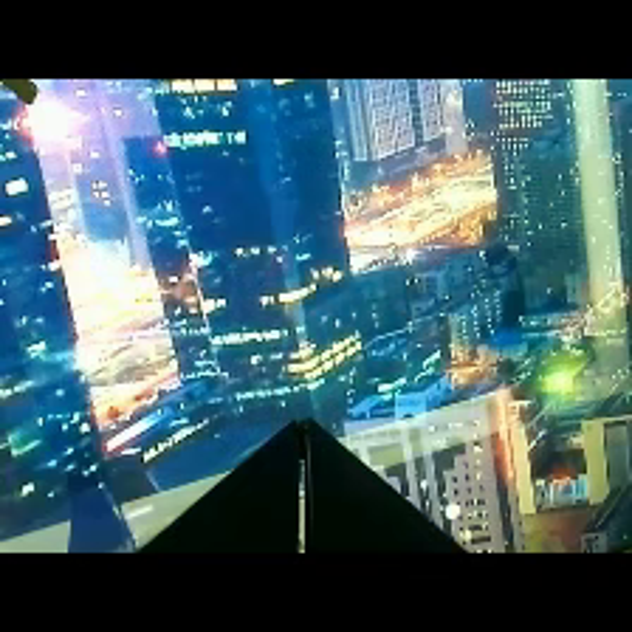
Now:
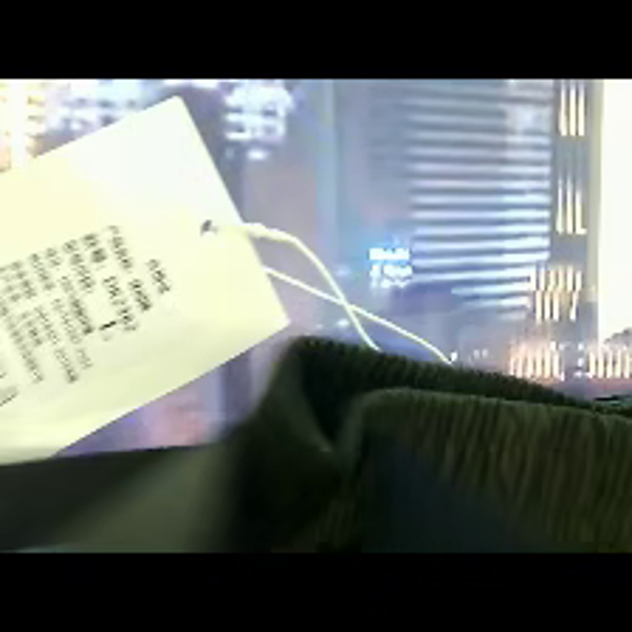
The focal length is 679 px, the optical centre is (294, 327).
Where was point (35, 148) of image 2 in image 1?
out of view
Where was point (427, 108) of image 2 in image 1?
out of view
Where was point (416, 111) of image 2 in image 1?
out of view
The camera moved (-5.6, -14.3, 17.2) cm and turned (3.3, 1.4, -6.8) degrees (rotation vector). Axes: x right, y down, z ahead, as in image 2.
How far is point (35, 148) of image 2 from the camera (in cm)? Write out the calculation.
Match in image 1: out of view, so can't triangulate
Depth by eye ≈ 19.1 cm
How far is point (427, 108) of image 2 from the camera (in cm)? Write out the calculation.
Match in image 1: out of view, so can't triangulate
Depth by eye ≈ 22.6 cm
